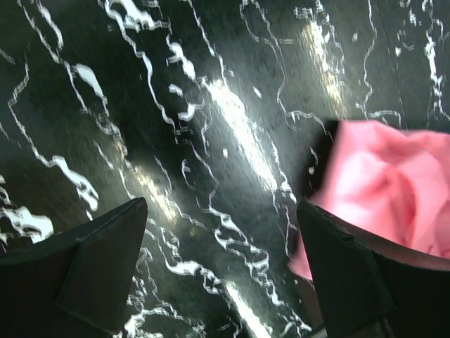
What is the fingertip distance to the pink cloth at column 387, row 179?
19.1 centimetres
